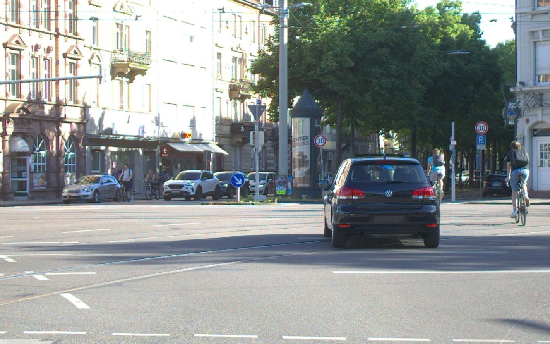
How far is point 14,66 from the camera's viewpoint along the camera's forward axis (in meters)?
67.7

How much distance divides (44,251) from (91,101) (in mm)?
56026

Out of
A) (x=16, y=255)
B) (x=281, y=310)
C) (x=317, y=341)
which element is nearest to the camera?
(x=317, y=341)

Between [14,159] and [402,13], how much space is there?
2153cm

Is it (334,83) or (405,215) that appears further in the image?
(334,83)

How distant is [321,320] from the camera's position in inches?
476

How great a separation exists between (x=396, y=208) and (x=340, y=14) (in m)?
51.9

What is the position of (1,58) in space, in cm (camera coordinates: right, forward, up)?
(-1377, 6686, 569)

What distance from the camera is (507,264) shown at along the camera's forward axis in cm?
1860

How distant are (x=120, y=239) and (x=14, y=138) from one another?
4526 cm

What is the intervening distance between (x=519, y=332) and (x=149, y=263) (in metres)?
7.68

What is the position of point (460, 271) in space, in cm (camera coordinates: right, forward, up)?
(242, 1728, -129)

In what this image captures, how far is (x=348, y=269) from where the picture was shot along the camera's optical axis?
17.3 m

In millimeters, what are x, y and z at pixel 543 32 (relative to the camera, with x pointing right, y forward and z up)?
(11948, 59024, 6172)

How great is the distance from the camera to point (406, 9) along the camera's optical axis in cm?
6945

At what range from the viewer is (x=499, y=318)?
12.5 metres

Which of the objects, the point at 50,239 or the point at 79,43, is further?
the point at 79,43

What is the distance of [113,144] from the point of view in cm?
7872

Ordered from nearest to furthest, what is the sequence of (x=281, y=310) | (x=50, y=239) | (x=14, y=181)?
(x=281, y=310), (x=50, y=239), (x=14, y=181)

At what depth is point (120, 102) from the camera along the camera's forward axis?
79.9 meters

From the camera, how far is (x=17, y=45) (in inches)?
2678

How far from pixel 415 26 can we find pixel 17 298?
187 feet

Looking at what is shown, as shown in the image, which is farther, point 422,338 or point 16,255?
point 16,255
